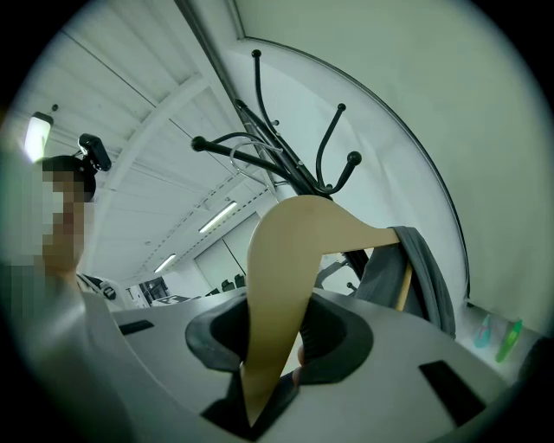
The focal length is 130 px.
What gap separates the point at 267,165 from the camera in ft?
0.72

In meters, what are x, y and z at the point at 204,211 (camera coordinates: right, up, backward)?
(-1.802, 0.236, -2.961)

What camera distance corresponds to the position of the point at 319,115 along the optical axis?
1.347ft

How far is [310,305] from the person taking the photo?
0.280ft

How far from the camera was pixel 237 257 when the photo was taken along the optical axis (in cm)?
474.1

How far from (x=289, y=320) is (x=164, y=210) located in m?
2.96

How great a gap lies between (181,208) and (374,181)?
313.3 cm

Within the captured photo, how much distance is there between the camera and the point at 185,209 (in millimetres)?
2533

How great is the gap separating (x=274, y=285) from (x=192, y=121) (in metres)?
1.83

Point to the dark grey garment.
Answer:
(420, 268)

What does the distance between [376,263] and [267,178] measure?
3.52 m

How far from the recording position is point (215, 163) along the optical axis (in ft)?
6.50

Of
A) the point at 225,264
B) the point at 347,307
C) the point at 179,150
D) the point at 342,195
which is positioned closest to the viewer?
the point at 347,307

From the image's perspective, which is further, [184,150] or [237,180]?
[237,180]

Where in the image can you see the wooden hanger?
[289,259]

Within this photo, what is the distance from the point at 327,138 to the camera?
262 mm

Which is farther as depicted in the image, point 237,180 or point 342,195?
point 237,180

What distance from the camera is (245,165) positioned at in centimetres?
257.3

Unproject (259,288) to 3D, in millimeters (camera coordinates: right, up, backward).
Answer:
(-13, -45, -81)
